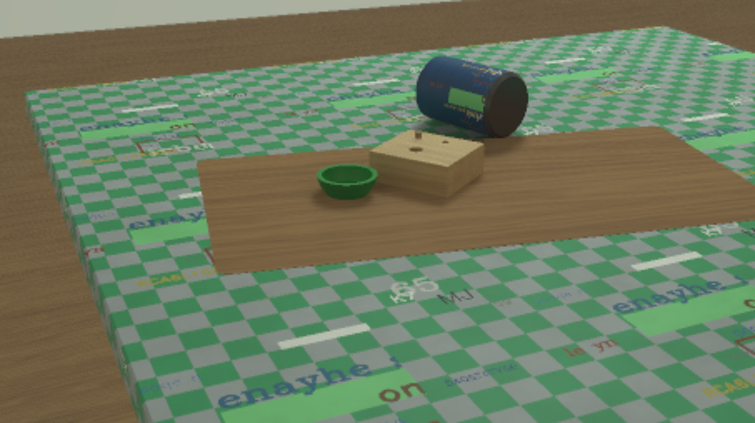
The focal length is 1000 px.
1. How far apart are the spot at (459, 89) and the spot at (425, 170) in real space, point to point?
Approx. 7.0 inches.
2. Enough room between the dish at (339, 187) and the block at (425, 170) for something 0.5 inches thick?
No.
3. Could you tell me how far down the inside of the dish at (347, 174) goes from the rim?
Approx. 0.5 inches.
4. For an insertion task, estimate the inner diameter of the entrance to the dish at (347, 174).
Approx. 1.9 inches.
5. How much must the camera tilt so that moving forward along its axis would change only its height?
Approx. 67 deg.
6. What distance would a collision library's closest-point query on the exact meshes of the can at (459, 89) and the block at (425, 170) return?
Approx. 3.0 inches.
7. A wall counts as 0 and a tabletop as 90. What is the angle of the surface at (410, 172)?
Approx. 0 deg.
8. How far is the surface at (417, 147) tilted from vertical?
Approx. 89 deg.
